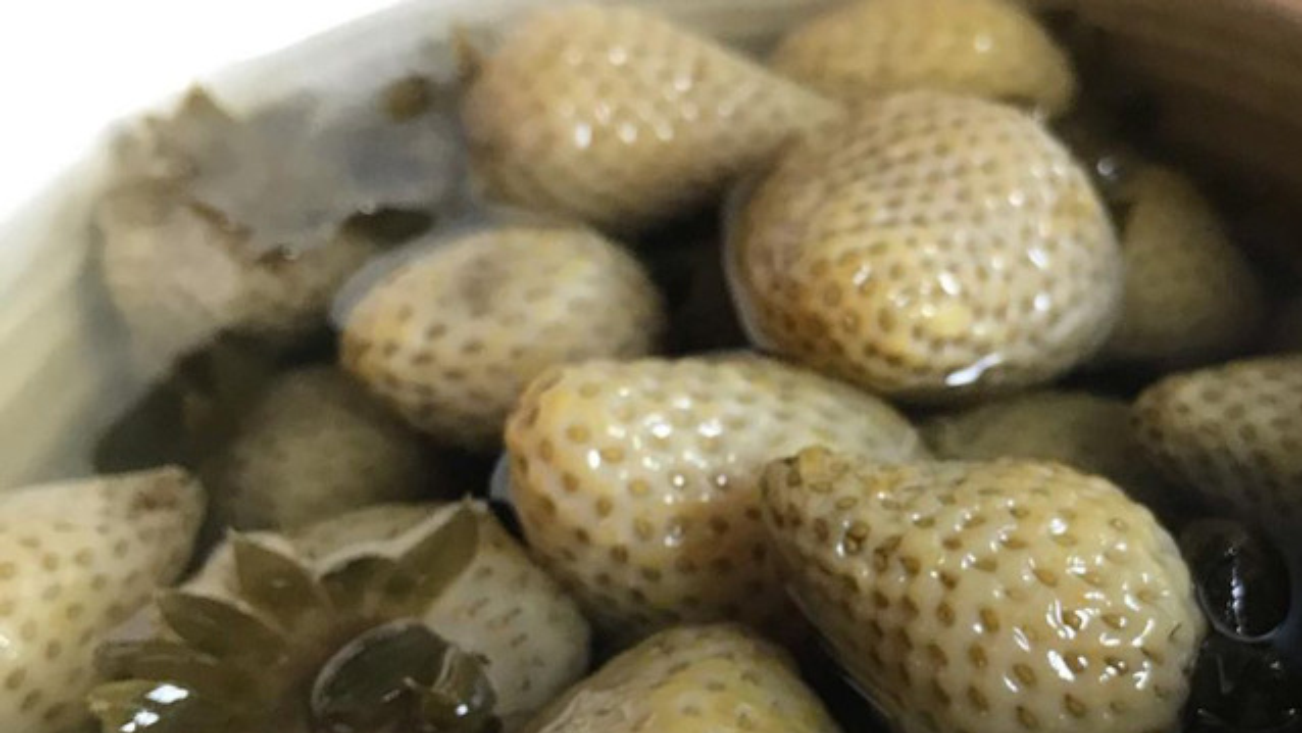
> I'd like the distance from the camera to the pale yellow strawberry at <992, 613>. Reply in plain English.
About 15.7 centimetres.
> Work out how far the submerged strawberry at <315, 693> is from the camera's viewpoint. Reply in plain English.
Depth: 17.0 centimetres.
